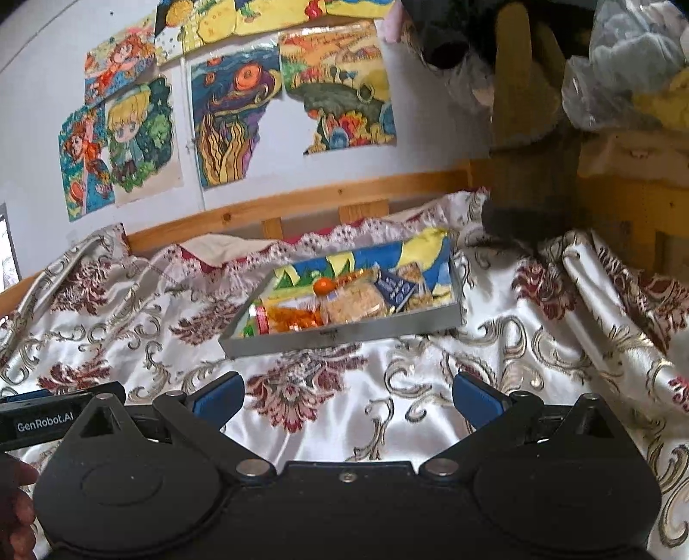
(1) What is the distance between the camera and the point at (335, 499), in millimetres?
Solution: Approximately 48 millimetres
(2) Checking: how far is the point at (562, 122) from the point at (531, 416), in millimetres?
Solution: Approximately 388 millimetres
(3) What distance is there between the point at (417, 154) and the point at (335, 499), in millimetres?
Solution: Approximately 831 millimetres
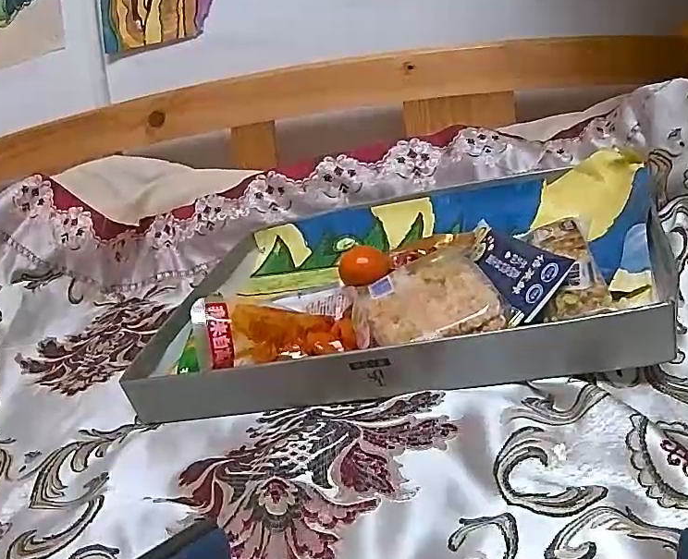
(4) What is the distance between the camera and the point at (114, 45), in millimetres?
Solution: Approximately 794 millimetres
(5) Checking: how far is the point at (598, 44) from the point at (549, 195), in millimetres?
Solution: Approximately 252 millimetres
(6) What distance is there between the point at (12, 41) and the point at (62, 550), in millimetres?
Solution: Approximately 742 millimetres
